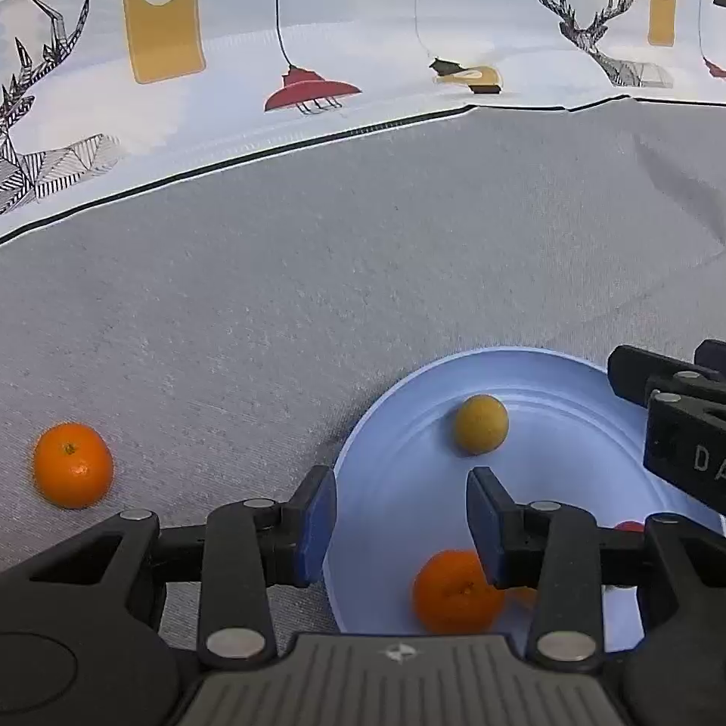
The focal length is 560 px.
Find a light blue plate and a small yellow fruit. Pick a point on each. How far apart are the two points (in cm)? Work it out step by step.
Light blue plate: at (572, 447), depth: about 28.3 cm
Small yellow fruit: at (480, 423), depth: about 26.2 cm
Difference across the image: about 5.5 cm
Depth difference = 28.3 - 26.2 = 2.1 cm
Total distance = sqrt(difference across the image^2 + depth difference^2) = sqrt(5.5^2 + 2.1^2) = 5.9 cm
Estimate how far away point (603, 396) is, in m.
0.29
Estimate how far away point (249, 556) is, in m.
0.08
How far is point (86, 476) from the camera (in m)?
0.21
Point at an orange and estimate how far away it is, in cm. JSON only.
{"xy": [72, 464], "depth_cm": 20.9}
